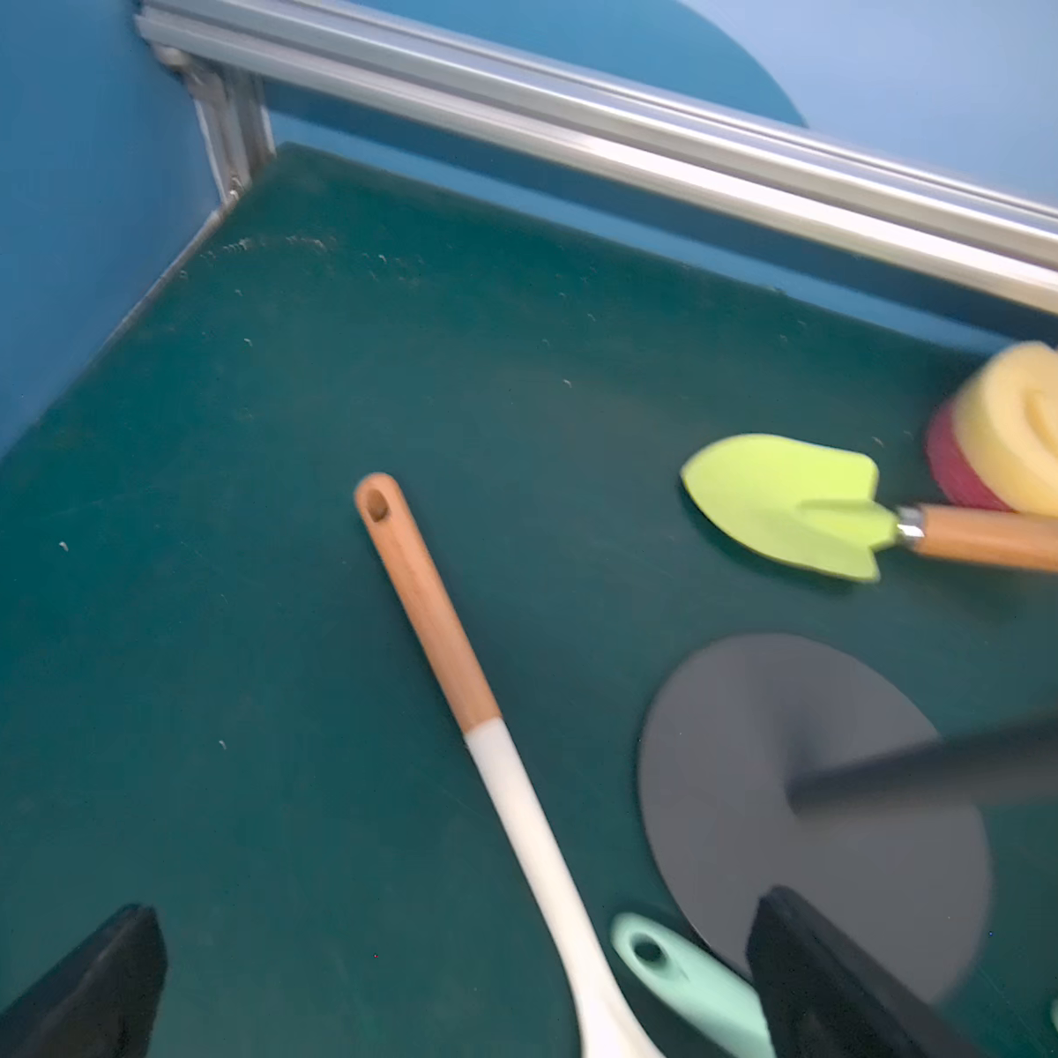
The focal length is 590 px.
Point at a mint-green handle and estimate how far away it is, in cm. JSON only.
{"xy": [689, 981], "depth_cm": 20.5}
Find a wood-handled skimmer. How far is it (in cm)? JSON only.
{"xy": [427, 605], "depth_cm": 25.5}
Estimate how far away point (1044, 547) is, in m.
0.270
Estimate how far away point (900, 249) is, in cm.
30.3
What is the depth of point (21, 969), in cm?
20.6
